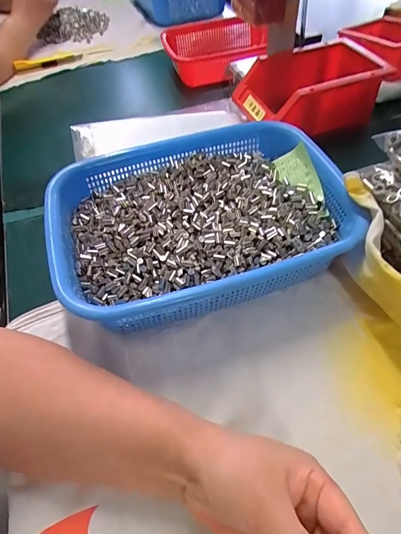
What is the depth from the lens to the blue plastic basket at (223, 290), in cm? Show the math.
Edge pixels: (54, 290), (365, 213)
Actual size parallel to the image plane: about 33.4 cm
Apparent size = sqrt((365 - 54)^2 + (290 - 213)^2) = 320 px
Focal length: about 360 px
Distance from the camera = focal length * actual size / apparent size = 360 * 33.4 / 320 = 37.6 cm
